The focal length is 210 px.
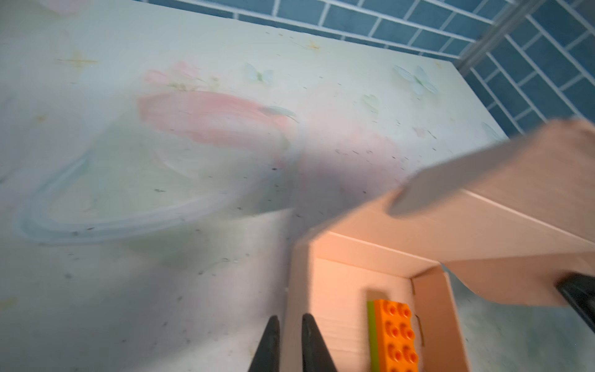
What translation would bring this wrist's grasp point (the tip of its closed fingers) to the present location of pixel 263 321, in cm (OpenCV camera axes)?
(-2.1, 4.2, 8.1)

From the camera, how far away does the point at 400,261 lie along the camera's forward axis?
7.72 inches

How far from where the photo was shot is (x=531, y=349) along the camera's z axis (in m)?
0.26

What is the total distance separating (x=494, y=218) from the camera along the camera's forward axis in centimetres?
11.6

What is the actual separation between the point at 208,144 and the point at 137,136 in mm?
65

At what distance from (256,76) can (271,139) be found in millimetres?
104

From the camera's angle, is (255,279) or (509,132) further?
(509,132)

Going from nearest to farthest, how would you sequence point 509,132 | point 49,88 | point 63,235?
point 63,235 → point 49,88 → point 509,132

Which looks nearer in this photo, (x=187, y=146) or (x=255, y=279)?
(x=255, y=279)

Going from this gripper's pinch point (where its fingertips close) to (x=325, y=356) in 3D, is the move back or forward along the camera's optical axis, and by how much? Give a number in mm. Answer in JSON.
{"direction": "back", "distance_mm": 28}

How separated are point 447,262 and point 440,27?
1.836 ft

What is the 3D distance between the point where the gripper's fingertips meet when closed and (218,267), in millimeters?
106

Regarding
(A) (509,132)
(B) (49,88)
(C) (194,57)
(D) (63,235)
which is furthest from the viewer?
(A) (509,132)

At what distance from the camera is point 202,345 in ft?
0.51

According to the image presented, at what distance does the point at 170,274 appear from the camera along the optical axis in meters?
0.17

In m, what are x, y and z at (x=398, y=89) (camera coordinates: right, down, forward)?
(0.217, -0.212, 0.416)

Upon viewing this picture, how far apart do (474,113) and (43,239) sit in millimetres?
735

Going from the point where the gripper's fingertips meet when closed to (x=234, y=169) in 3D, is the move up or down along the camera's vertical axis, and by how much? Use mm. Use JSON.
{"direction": "up", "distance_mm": 84}

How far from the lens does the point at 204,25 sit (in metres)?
0.30

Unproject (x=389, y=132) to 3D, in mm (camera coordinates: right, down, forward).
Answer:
(166, -109, 345)

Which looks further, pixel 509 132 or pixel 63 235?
pixel 509 132

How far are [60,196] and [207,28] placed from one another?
0.28m

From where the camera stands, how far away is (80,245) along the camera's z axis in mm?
157

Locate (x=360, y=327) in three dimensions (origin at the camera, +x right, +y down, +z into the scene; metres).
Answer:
(0.066, 0.107, 0.192)

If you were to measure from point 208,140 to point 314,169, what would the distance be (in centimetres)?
12.7

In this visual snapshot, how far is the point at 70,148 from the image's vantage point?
0.18 m

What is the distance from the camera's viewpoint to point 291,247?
0.685ft
